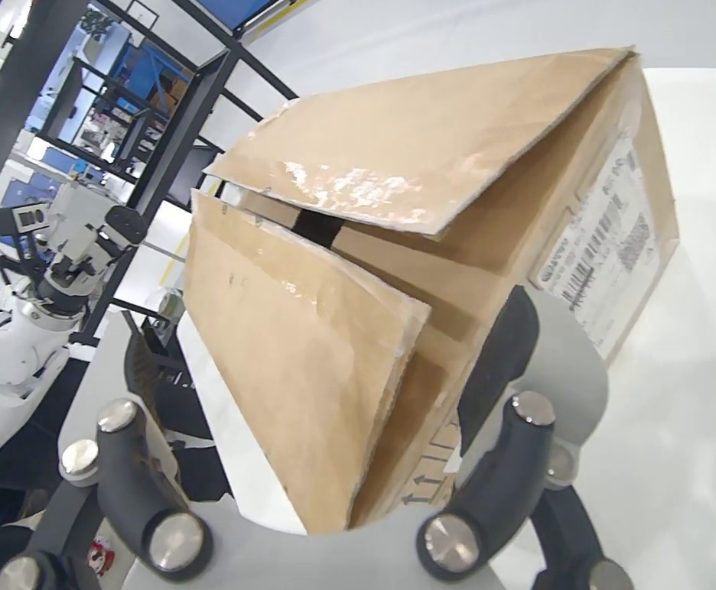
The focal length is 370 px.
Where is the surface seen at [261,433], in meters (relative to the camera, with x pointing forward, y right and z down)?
(0.207, -0.053, 0.078)

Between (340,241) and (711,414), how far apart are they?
230mm

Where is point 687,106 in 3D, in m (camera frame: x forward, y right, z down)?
(0.260, 0.244, -0.138)

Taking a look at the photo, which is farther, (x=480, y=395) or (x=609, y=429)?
(x=609, y=429)

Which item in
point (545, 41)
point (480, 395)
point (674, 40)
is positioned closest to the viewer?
point (480, 395)

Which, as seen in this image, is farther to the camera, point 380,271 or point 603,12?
point 603,12

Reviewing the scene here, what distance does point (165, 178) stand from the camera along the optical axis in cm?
76.1

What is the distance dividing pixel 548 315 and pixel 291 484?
0.149 m

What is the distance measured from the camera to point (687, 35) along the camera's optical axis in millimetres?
871

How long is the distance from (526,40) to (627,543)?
4.954 feet

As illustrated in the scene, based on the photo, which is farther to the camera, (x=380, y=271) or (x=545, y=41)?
(x=545, y=41)

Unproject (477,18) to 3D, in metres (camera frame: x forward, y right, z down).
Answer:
(1.439, 0.500, -1.134)

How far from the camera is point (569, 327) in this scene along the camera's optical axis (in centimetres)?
8.4

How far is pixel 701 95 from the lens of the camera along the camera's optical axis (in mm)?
255

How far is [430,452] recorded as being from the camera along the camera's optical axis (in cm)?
15.4

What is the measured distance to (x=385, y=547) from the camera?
0.061 metres

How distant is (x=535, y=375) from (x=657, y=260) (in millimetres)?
211

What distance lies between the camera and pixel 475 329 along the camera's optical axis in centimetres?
14.7

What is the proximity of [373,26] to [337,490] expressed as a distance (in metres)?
2.471

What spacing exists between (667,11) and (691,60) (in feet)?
0.705

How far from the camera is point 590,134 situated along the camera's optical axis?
0.139 m

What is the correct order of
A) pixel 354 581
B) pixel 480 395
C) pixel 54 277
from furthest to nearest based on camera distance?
1. pixel 54 277
2. pixel 480 395
3. pixel 354 581

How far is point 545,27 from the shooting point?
47.09 inches
